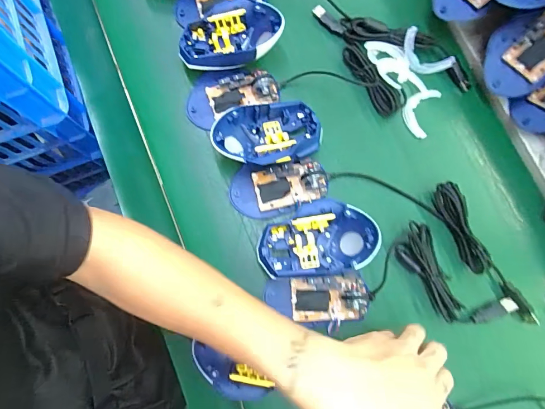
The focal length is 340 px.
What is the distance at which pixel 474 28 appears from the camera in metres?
0.434

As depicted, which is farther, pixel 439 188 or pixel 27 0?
pixel 27 0

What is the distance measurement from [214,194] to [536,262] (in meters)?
0.368

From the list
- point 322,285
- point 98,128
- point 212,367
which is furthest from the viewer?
point 98,128

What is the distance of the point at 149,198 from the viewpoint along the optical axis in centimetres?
38.4

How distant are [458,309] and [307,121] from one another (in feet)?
0.845

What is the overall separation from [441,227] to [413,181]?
0.197 feet

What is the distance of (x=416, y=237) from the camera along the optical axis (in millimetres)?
363

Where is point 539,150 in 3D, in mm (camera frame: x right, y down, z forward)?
(306, -62, 402)

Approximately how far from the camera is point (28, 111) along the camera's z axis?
1.270ft

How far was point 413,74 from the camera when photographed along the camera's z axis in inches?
16.62

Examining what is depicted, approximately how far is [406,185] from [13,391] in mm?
443

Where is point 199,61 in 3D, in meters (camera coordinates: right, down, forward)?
(-0.083, -0.161, 0.389)

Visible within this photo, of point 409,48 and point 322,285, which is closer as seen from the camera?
point 322,285

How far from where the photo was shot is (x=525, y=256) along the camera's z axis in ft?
1.270

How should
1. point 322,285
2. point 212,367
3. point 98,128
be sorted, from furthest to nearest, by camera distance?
point 98,128 → point 322,285 → point 212,367

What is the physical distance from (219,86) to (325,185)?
17.1 cm

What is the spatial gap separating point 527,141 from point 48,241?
49.5 cm

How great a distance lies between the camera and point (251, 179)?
38.7 cm

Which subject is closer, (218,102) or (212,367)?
(212,367)

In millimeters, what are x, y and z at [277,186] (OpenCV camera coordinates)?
(6, -20, 386)

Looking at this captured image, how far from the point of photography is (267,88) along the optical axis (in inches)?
15.67

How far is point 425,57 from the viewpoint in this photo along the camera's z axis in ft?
1.389
